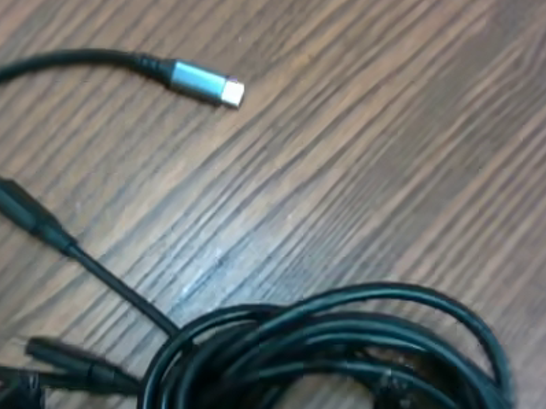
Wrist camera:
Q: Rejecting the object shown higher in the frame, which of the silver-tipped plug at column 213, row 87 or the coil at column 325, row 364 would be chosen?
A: the coil
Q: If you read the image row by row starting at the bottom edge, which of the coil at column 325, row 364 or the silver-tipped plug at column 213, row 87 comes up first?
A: the coil
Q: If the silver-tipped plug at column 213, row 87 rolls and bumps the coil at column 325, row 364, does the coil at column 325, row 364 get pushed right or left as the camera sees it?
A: right
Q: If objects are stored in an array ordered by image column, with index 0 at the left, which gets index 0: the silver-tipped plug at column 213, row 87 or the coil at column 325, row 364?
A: the silver-tipped plug
